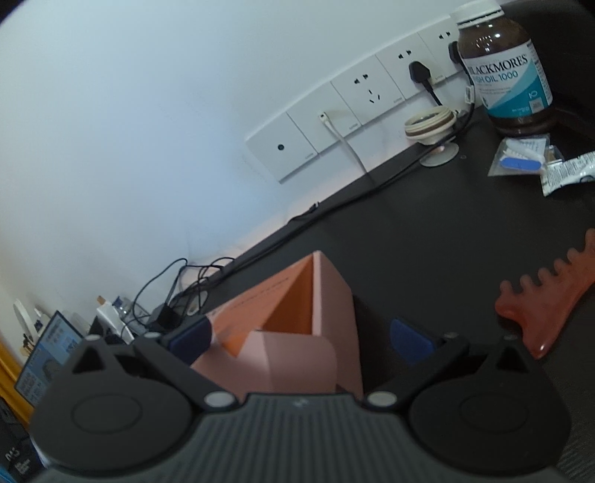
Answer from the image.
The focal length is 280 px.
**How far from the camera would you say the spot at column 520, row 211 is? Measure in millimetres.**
The spot at column 520, row 211 sits about 173 mm away.

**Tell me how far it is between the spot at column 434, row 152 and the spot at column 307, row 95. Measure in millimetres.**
It's about 206 mm.

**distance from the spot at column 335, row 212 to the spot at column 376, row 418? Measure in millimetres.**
Roughly 356 mm in a straight line.

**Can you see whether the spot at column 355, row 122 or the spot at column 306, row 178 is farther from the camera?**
The spot at column 306, row 178 is farther.

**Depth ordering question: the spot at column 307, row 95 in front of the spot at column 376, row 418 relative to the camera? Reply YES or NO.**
NO.

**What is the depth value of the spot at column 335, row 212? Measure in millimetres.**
Somewhere near 391 mm.

